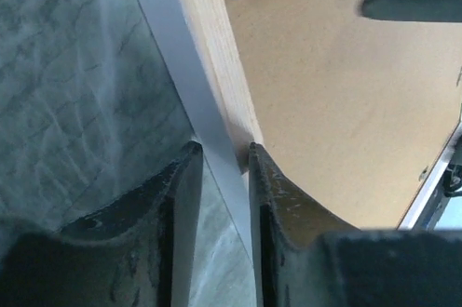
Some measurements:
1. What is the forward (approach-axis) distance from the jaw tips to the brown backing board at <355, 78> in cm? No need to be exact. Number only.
8
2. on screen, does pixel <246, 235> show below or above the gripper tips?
Below.
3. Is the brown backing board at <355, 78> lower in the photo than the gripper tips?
No.
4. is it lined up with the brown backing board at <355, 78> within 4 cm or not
No.
